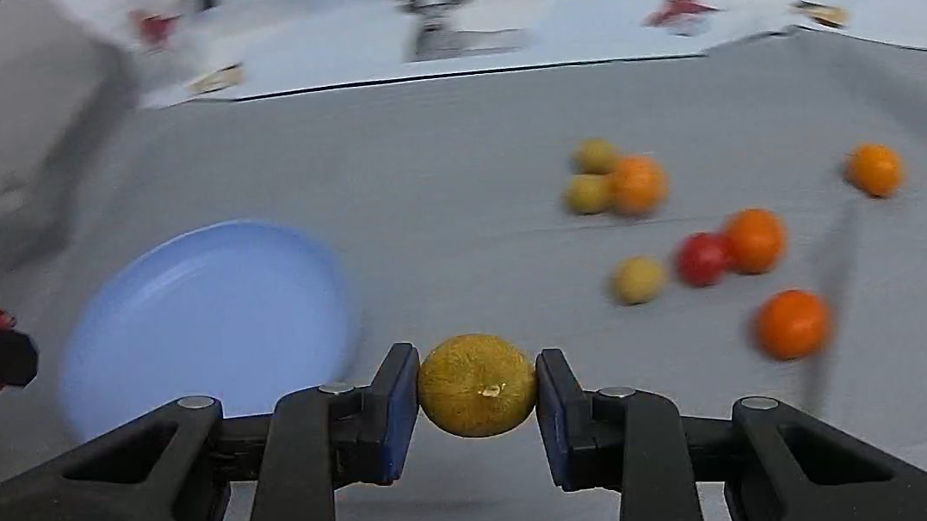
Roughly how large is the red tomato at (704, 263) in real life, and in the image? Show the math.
True size ~ 3.1 cm
Edge pixels: (704, 232), (704, 286)
Size in pixels = 286 - 232 = 54 px
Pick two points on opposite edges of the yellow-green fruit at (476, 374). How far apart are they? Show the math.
True size ~ 2.2 cm
Edge pixels: (476, 334), (476, 437)
Size in pixels = 437 - 334 = 103 px
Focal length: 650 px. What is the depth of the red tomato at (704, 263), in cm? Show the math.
Distance = focal length * true size / size in pixels = 650 * 3.1 / 54 = 37.3 cm
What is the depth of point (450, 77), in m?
0.572
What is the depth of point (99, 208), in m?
0.508
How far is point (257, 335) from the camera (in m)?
0.371
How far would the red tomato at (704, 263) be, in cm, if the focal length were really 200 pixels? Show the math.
Distance = focal length * true size / size in pixels = 200 * 3.1 / 54 = 11.5 cm
